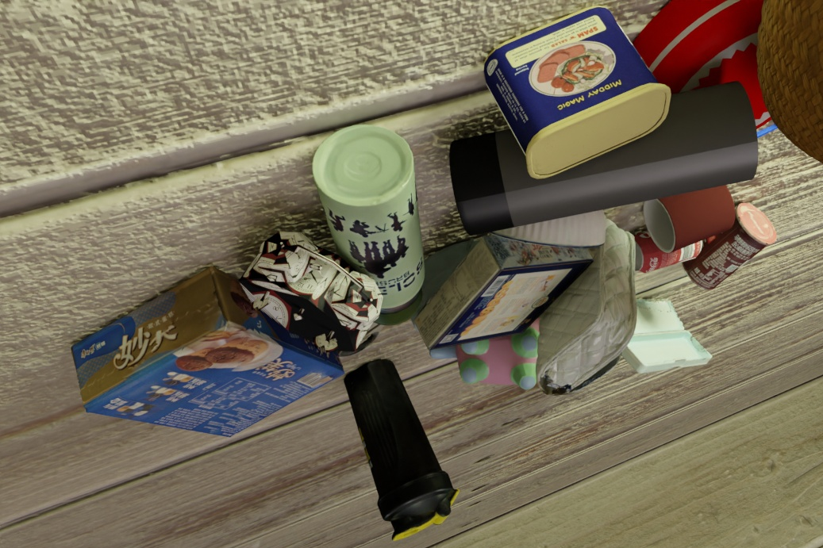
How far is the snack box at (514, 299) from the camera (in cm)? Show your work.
Edges: (422, 290), (593, 257)
True size across the line of sight ≈ 18.3 cm
Size in the image = √((593 - 422)² + (290 - 257)²) = 174 px
Focal length ≈ 730 px
Distance = focal length · true size / size in the image = 730 · 18.3 / 174 = 76.8 cm
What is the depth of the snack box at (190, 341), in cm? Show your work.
Edges: (72, 346), (343, 372)
True size across the line of sight ≈ 26.7 cm
Size in the image = √((343 - 72)² + (372 - 346)²) = 272 px
Distance = focal length · true size / size in the image = 730 · 26.7 / 272 = 71.7 cm
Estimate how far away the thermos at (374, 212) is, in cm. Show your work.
Edges: (351, 126), (409, 318)
True size across the line of sight ≈ 17.7 cm
Size in the image = √((409 - 351)² + (318 - 126)²) = 201 px
Distance = focal length · true size / size in the image = 730 · 17.7 / 201 = 64.3 cm
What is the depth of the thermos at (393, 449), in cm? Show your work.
Edges: (355, 369), (430, 526)
True size across the line of sight ≈ 22.5 cm
Size in the image = √((430 - 355)² + (526 - 369)²) = 174 px
Distance = focal length · true size / size in the image = 730 · 22.5 / 174 = 94.4 cm
